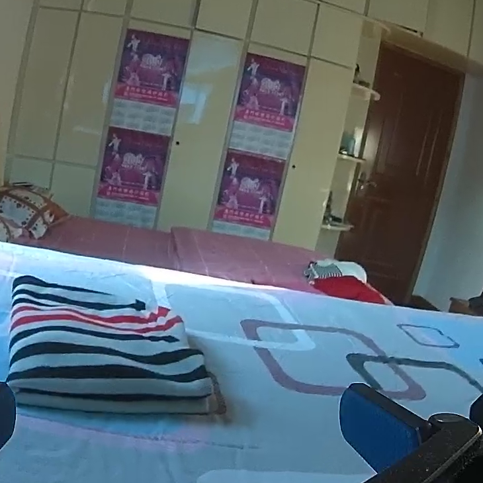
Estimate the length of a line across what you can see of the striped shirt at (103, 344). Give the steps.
Real size ≈ 21.2 cm
Opposite edges: (9, 341), (198, 348)
Size in the image = √((198 - 9)² + (348 - 341)²) = 189 px
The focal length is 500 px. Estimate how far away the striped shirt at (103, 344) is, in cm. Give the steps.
Depth = focal length × real size / size in the image = 500 × 21.2 / 189 = 56.1 cm
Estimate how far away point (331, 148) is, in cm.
314.9
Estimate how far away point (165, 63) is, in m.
2.901
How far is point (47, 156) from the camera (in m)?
3.027
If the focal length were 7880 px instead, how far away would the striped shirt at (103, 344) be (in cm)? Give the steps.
Depth = focal length × real size / size in the image = 7880 × 21.2 / 189 = 883.9 cm
